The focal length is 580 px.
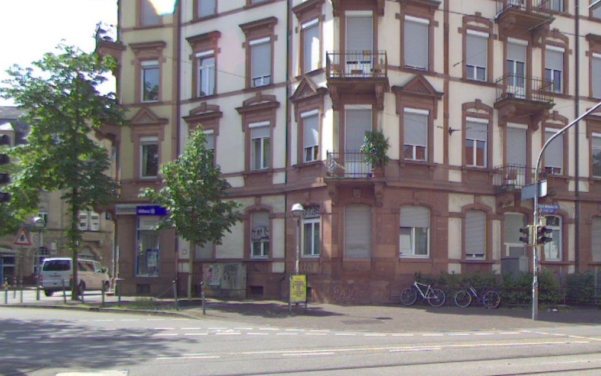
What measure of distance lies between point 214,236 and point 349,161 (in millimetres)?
6077

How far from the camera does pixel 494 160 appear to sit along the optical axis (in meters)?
24.4

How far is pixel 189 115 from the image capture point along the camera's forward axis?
1153 inches

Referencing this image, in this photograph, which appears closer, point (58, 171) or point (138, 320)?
point (138, 320)

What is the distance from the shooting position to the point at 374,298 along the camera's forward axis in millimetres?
22087

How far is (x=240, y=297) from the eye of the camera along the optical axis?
25.0m

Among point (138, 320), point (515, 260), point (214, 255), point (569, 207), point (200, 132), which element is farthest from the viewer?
point (214, 255)

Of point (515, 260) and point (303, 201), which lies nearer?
point (515, 260)

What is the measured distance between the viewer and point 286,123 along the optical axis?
84.0 feet

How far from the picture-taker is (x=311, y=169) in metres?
24.2

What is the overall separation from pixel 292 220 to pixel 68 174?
932cm

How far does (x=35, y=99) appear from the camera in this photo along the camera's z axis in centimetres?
2722

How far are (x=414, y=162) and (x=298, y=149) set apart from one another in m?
4.98

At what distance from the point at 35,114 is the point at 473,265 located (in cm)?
1998

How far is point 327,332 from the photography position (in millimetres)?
12774

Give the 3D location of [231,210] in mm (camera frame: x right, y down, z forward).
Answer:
(-3012, 1019, 27290)

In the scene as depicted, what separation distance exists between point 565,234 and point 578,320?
9.93 metres

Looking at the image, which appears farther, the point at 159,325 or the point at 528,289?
the point at 528,289

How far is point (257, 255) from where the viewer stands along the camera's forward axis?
85.3 ft

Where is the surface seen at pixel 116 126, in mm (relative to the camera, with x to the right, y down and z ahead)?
(-8761, -2759, 30968)

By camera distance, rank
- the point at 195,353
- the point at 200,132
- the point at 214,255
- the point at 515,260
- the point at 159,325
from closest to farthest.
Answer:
the point at 195,353 < the point at 159,325 < the point at 515,260 < the point at 200,132 < the point at 214,255

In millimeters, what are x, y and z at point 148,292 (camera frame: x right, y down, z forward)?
(-7154, 4837, 29114)

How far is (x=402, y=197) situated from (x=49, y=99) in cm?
1571
